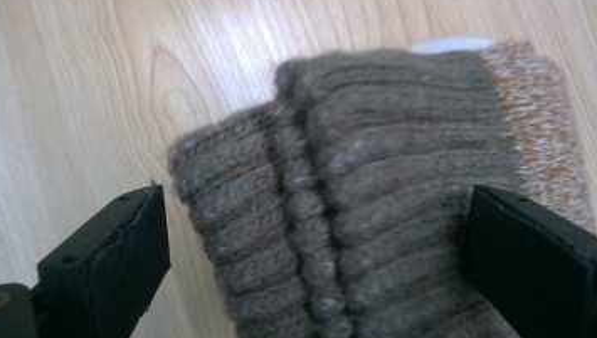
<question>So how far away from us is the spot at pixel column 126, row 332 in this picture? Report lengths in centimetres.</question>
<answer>Depth: 7.0 centimetres.</answer>
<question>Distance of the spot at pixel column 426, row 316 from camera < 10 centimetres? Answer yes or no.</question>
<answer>yes</answer>
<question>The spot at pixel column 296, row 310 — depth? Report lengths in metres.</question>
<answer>Estimated at 0.081 metres.</answer>
